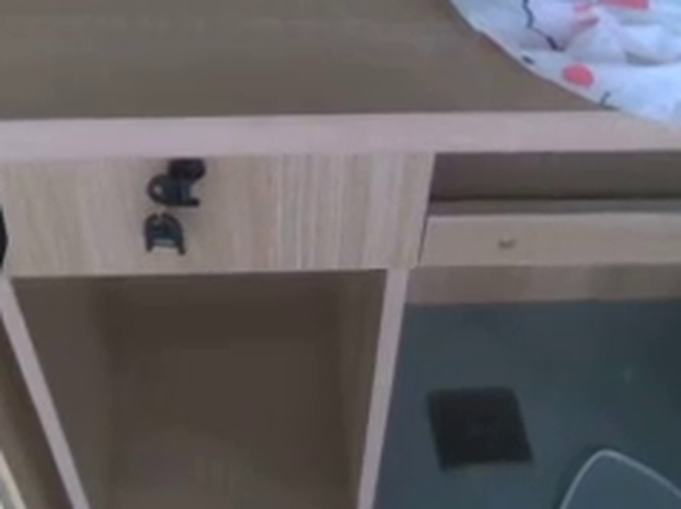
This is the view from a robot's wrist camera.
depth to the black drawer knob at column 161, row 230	55.2 centimeters.
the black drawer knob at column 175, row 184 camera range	53.3 centimeters.
